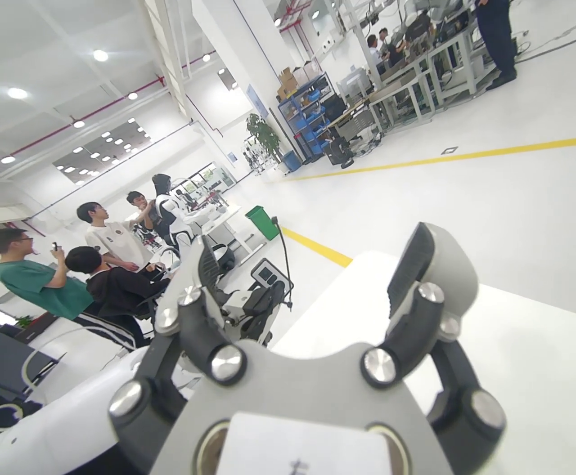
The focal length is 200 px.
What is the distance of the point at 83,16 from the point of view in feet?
11.154

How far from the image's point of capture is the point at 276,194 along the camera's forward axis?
4.648m

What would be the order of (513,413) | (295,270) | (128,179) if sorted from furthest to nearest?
(128,179)
(295,270)
(513,413)

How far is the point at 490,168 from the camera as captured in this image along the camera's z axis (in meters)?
1.565

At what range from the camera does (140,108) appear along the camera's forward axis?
536.3cm

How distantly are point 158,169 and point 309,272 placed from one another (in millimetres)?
5972

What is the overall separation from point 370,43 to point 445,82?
61.29 inches

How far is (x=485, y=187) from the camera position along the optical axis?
145.3 centimetres

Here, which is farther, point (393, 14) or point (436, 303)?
point (393, 14)

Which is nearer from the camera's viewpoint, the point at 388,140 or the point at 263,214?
the point at 263,214

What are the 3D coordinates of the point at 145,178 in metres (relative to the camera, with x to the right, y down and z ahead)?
(-4.399, -1.203, 5.497)

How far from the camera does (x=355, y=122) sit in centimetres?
391.5

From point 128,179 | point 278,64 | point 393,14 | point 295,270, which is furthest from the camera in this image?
point 128,179

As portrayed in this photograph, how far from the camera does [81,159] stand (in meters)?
5.017

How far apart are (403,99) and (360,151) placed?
3.780ft

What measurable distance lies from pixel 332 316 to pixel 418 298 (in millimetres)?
454

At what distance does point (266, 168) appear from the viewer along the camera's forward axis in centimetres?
638.4

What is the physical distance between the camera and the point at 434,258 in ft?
0.243

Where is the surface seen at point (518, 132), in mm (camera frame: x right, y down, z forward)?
(1820, -762, 1711)

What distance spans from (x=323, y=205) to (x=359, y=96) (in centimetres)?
245.1

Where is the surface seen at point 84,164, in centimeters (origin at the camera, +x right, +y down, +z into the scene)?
(-557.4, -144.6, 505.8)

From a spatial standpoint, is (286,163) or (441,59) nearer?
(441,59)

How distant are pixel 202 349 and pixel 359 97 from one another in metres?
4.525
